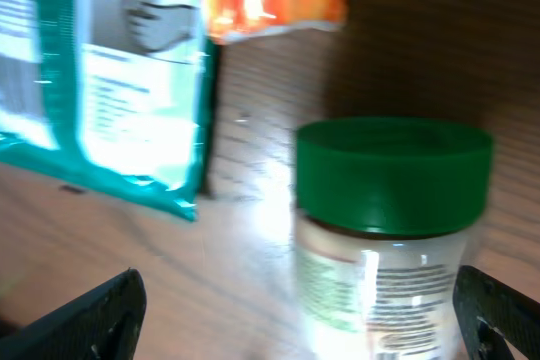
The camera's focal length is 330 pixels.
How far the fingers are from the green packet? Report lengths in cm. about 13.7cm
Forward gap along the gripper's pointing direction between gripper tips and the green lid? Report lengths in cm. about 1.4cm
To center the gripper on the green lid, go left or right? right
